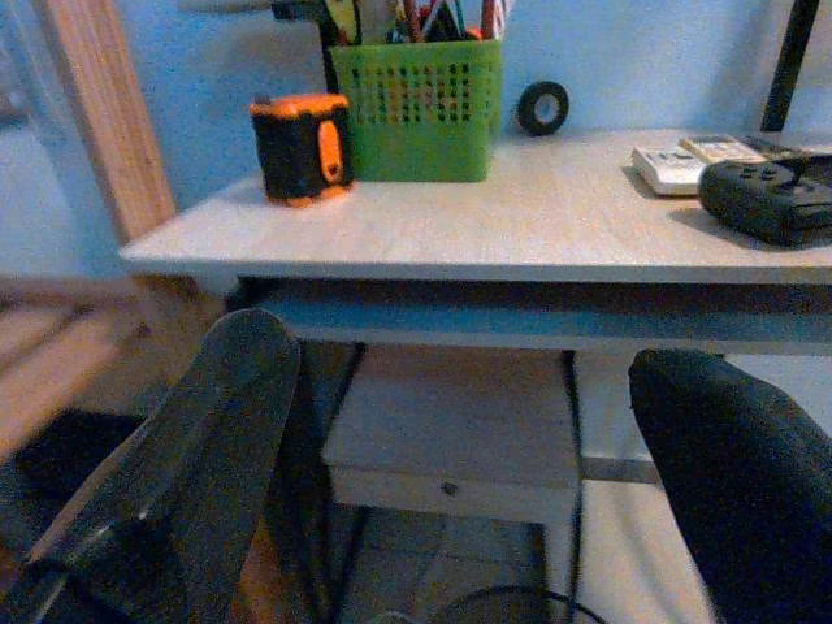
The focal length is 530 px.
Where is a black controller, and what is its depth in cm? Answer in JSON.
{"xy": [767, 195], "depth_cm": 31.7}
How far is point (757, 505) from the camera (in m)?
0.07
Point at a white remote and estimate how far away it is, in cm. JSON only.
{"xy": [670, 168], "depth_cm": 42.7}
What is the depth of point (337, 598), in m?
0.81
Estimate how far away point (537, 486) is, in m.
0.62
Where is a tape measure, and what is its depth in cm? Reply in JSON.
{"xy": [302, 146], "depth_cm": 43.2}
